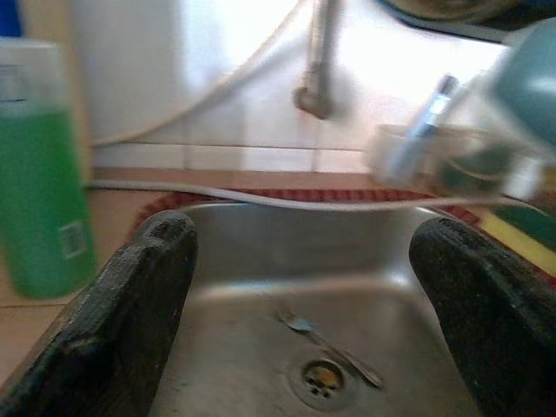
In the actual world, point x=283, y=146 is how far from point x=194, y=27? Answer in cm. Number only.

18.8

Tell me which of point x=461, y=117 and point x=287, y=340 is more distant from the lens.

point x=461, y=117

Tell me the distance between the camera and point x=178, y=229. Answer in cm. Number only.

9.0

Farther one, point x=283, y=146 or point x=98, y=88?

point x=283, y=146

Along the viewing direction, how far away is point x=321, y=21? Answer in cm. Number only.

41.1

If I'm looking through this camera, how far away is point x=194, y=27? Answer in cm. Number only.

41.2

